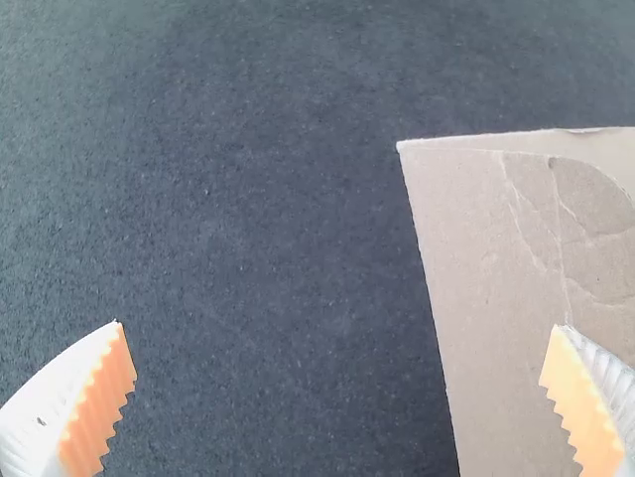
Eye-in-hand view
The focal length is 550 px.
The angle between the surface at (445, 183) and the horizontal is 15 deg.
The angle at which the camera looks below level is 64 deg.
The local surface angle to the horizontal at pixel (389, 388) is 0 deg.
